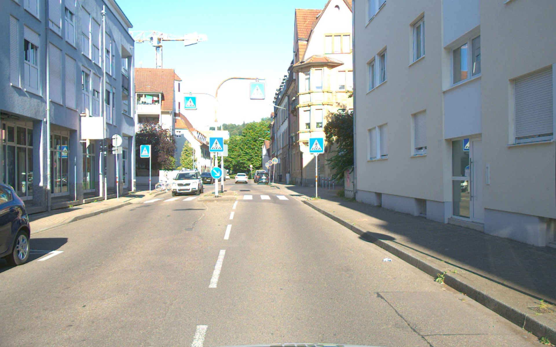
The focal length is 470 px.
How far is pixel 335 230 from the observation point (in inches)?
481

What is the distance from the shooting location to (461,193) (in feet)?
41.4

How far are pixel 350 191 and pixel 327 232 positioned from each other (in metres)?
12.6

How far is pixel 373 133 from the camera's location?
19639mm

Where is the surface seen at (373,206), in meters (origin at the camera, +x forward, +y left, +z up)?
(18.78, -3.67, -1.37)

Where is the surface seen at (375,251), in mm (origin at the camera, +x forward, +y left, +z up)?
(9141, -1822, -1505)

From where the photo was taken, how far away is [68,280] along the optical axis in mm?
6580

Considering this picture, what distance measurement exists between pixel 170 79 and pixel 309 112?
33109 mm

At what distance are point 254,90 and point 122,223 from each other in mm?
12288

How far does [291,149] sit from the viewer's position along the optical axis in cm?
5516

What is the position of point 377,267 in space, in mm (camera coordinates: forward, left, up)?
(7574, -1536, -1488)

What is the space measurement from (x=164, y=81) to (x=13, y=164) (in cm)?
5095

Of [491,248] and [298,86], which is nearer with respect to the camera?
[491,248]

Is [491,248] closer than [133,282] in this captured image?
No

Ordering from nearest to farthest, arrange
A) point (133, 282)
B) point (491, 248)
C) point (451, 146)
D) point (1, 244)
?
point (133, 282), point (1, 244), point (491, 248), point (451, 146)

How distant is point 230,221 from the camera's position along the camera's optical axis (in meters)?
14.4

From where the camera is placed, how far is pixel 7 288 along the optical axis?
6288 millimetres

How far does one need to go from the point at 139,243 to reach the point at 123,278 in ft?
11.3

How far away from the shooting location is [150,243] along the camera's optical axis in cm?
995

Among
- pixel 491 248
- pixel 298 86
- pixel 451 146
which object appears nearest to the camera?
pixel 491 248

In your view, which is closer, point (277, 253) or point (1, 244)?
point (1, 244)

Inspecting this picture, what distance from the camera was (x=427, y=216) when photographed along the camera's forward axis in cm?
1393

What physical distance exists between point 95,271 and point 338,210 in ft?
36.7
